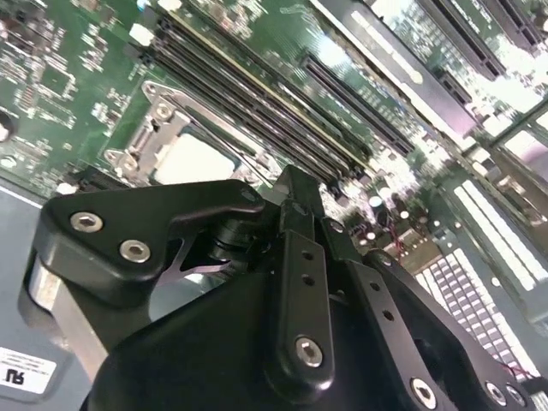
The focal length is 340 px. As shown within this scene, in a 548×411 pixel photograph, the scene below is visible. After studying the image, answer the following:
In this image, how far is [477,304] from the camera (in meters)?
0.20

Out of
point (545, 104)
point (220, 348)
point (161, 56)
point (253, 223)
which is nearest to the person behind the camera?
point (220, 348)

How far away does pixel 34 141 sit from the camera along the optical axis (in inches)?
8.52

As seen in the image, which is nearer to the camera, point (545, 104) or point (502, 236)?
point (502, 236)

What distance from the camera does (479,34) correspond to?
183 mm

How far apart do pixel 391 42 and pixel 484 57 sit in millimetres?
97

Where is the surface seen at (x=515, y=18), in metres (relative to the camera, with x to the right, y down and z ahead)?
(0.129, -0.098, 0.177)

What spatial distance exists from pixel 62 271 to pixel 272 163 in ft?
0.55

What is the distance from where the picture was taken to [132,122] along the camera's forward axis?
21.0cm

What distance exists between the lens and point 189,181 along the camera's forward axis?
22.7 cm

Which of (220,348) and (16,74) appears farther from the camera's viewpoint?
(16,74)

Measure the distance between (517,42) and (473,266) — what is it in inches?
5.18

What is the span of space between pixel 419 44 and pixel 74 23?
0.609 ft

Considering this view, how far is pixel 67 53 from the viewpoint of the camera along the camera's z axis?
185mm

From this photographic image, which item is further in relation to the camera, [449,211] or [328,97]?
[449,211]

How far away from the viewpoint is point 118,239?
7.4cm

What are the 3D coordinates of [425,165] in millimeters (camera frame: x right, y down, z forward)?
(105, -26, 232)

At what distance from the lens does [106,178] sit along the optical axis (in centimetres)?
23.2

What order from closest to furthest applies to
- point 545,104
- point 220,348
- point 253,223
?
1. point 220,348
2. point 253,223
3. point 545,104

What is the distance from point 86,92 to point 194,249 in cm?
14.8

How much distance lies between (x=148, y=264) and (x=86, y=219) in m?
0.02

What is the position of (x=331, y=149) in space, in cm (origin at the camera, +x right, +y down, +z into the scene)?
(3.8, -3.4, 21.7)

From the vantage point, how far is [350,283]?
95mm
